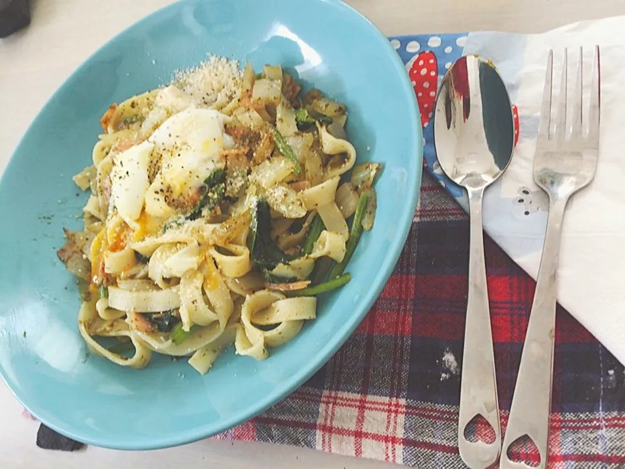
Operator: What distance is there between pixel (107, 275) and the fork tine seen at (595, 99)? No need to be exact.
Robot: About 23 cm apart.
Operator: What distance is there between the fettuccine pasta seen at (217, 217) and the green vegetable piece seen at (352, 238)? No need to be exact.
Robot: About 6 cm apart.
Operator: What distance is there between the spinach leaf seen at (264, 238) and the grated parmesan cheese seen at (211, 81)? No need to be exact.
Robot: About 10 cm apart.
Operator: What distance is there between pixel (183, 169) and pixel (438, 211)? No need to be exact.
Robot: About 12 cm apart.
Operator: At what distance from the camera does the fettuccine pasta seen at (217, 217) appear? No need to be exact.
Robot: 40 cm or so.
Operator: which one is more distant the grated parmesan cheese seen at (211, 81) or the green vegetable piece seen at (352, 238)
Robot: Farther: the grated parmesan cheese
Operator: How far does the camera sit from the fork tine seen at (595, 99)? No need to be exact.
Robot: Estimated at 38 cm.
Operator: How far off is pixel (107, 275) from whoever took this picture? No need to be exact.
Robot: Depth: 40 cm.
